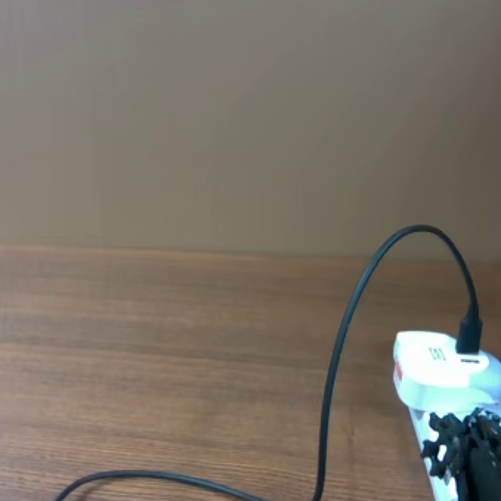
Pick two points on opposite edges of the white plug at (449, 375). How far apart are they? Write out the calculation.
Real size ≈ 5.4 cm
Edge pixels: (449, 336), (449, 411)
Apparent size = 411 - 336 = 75 px
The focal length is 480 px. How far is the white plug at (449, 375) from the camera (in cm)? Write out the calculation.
Depth = focal length * real size / apparent size = 480 * 5.4 / 75 = 34.6 cm
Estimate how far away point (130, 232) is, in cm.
64.6
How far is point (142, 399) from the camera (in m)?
0.38
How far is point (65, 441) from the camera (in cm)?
33.7
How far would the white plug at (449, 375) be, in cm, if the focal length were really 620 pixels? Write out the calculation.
Depth = focal length * real size / apparent size = 620 * 5.4 / 75 = 44.6 cm
